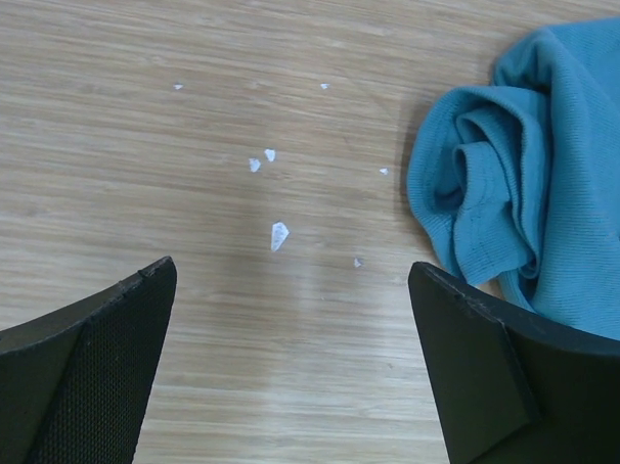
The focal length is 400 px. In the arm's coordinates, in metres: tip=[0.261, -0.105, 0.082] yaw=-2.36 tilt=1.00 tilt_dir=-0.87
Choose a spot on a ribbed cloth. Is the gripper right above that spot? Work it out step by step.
Ribbed cloth: pixel (521, 168)
Spot straight below the gripper: (279, 270)
Error right in the picture ≈ 0.120 m
Error up in the picture ≈ 0.051 m
Picture right, in the arm's axes = (cos(yaw), sin(yaw)) = (cos(-2.36), sin(-2.36)) = (-0.710, -0.704)
Picture up, in the arm's axes = (-sin(yaw), cos(yaw)) = (0.704, -0.710)
Move = error right × picture right + error up × picture up = 0.120 × (-0.710, -0.704) + 0.051 × (0.704, -0.710) = (-0.049, -0.121) m
Goal = tip + move = (0.261, -0.105) + (-0.049, -0.121) = (0.212, -0.226) m
Length of the move = √((-0.049)² + (-0.121)²) = 0.131 m
Lined up (within 0.02 m)? 0.131 ≥ 0.02, so no
